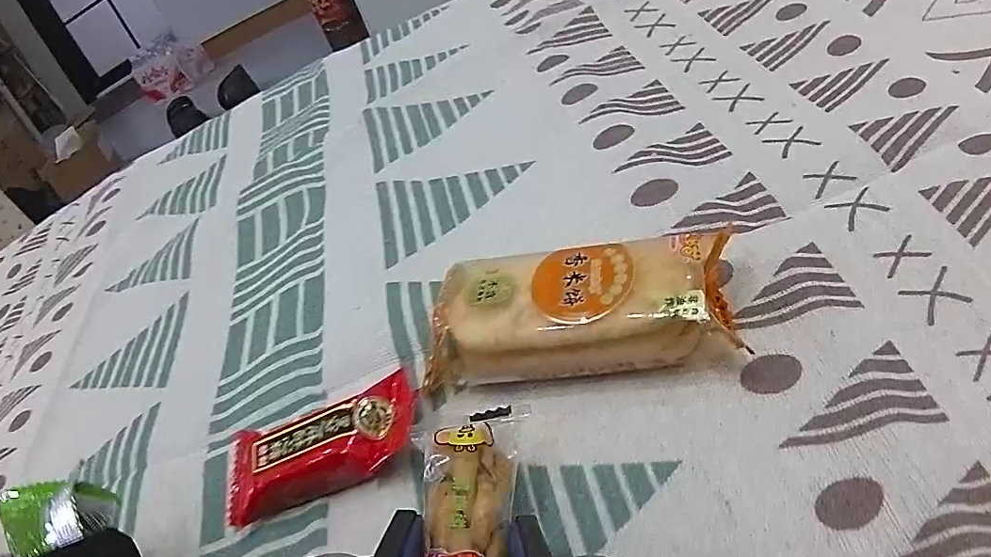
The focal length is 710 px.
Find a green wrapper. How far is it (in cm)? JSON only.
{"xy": [41, 518], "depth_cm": 16.6}
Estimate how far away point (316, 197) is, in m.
0.351
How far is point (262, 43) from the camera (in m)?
2.270
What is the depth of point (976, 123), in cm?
20.5
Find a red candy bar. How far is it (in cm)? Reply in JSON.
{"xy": [345, 442], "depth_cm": 20.3}
